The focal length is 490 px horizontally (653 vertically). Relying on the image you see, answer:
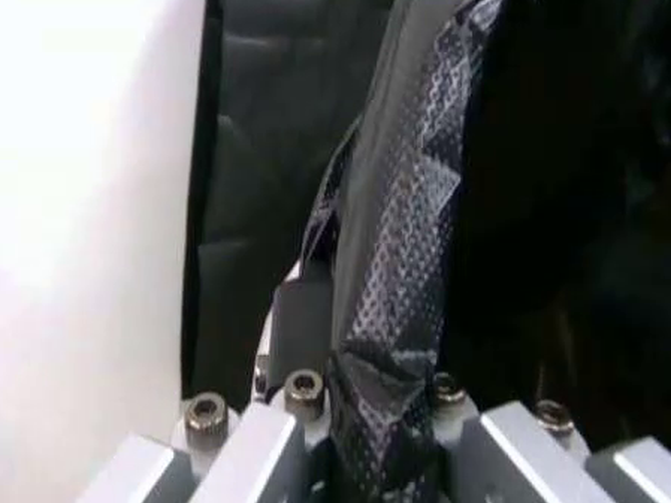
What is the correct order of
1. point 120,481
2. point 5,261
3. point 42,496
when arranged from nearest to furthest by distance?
point 120,481
point 5,261
point 42,496

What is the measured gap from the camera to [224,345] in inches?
13.29

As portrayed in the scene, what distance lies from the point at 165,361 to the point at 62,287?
0.09 m

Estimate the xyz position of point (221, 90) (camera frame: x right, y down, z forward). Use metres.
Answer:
(-0.065, -0.069, 0.273)

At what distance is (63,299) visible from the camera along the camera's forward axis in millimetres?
321

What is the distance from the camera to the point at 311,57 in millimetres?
307

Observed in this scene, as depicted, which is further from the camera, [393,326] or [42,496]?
[42,496]

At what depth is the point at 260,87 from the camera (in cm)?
28.9

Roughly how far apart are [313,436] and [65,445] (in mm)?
343

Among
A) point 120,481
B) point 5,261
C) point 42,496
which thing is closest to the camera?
point 120,481

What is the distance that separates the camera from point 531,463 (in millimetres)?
75

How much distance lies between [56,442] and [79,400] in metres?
0.03

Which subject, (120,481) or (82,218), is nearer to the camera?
(120,481)

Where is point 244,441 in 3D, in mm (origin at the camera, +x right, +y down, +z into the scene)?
(-15, 24, 79)

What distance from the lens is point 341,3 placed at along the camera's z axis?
1.019ft

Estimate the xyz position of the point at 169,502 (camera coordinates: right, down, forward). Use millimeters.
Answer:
(-27, 31, 76)

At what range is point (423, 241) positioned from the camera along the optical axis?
0.299ft

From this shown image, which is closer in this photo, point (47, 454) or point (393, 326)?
point (393, 326)

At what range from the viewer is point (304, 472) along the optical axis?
8.8 cm

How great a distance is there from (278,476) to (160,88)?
0.28 m

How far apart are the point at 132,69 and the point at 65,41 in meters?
0.04

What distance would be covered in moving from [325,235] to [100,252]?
242 mm

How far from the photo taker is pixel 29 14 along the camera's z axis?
0.27 metres
